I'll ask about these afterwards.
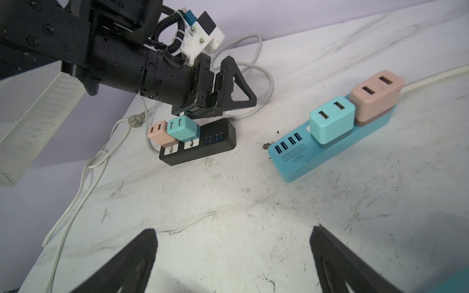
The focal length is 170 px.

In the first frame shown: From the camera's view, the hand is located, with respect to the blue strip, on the left.
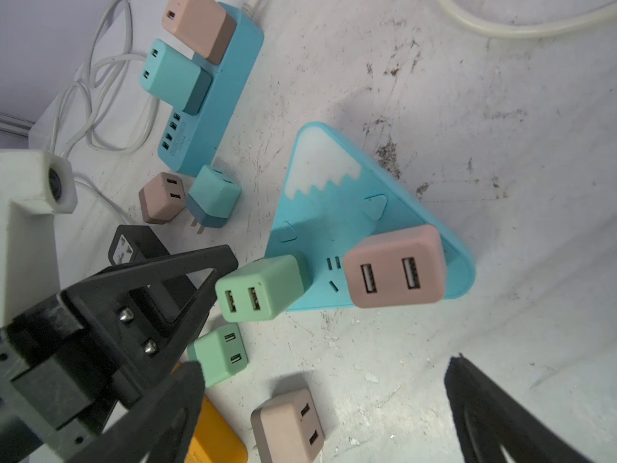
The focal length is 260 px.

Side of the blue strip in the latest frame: left.
